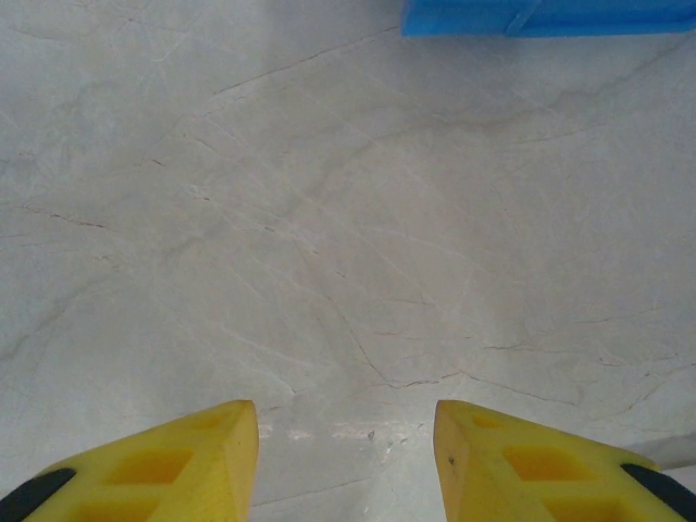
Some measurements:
the tray at column 544, row 16 depth from viewpoint = 5.8 inches
the spot at pixel column 675, row 293 depth from viewpoint = 8.0 inches
the spot at pixel column 90, row 470 depth from viewpoint = 2.5 inches
the spot at pixel column 608, row 51 depth from viewpoint = 7.4 inches
the spot at pixel column 252, row 268 depth from viewpoint = 7.9 inches
the spot at pixel column 426, row 178 depth from viewpoint = 7.7 inches
